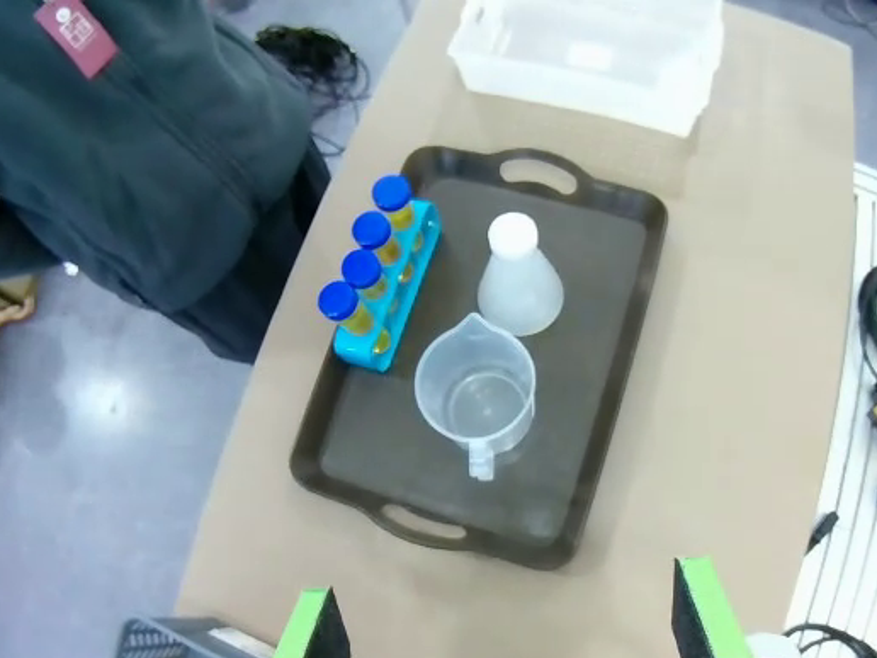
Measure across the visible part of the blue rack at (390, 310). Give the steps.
Physical size ≈ 17.7 cm
Edges: (357, 364), (422, 199)
Apparent size = √((422 - 357)² + (364 - 199)²) = 177 px
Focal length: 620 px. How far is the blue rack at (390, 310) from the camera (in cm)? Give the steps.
Depth = focal length · physical size / apparent size = 620 · 17.7 / 177 = 62.0 cm
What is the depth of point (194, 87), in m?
0.51
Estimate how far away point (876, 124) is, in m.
1.47
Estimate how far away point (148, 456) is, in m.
1.65
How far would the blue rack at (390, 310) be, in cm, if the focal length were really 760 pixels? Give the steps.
Depth = focal length · physical size / apparent size = 760 · 17.7 / 177 = 76.0 cm
